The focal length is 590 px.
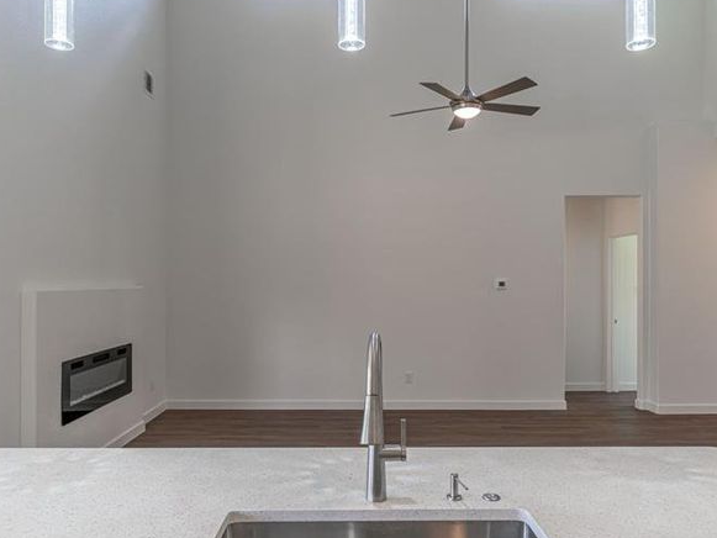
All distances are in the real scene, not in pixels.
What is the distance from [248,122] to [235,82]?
0.43 meters

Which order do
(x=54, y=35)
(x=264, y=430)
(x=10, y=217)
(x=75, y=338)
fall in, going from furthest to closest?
(x=264, y=430), (x=75, y=338), (x=10, y=217), (x=54, y=35)

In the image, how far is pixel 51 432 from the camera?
11.5ft

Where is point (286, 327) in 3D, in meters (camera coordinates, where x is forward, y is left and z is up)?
(6.00, 0.72, -0.59)

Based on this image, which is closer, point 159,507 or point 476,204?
point 159,507

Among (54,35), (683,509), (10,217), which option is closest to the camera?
(683,509)

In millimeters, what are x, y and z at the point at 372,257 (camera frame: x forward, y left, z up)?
(5980, -136, 117)

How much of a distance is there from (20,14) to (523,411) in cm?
518

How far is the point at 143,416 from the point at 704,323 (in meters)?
5.37

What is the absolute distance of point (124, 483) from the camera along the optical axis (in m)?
1.38

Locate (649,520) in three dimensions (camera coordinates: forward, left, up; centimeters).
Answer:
(116, -57, -49)

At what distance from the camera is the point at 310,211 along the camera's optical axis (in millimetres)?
6002

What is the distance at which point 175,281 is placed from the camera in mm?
6013

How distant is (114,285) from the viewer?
15.2ft

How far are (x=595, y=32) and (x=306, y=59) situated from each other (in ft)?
9.63

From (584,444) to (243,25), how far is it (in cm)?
505

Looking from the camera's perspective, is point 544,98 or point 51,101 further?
point 544,98

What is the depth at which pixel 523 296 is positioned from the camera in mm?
5941

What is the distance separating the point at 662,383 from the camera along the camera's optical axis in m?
5.80

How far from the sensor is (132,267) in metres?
5.09

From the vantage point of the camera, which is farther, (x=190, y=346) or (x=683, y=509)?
(x=190, y=346)

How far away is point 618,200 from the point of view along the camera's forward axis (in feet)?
22.1

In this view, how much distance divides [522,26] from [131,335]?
15.6 feet
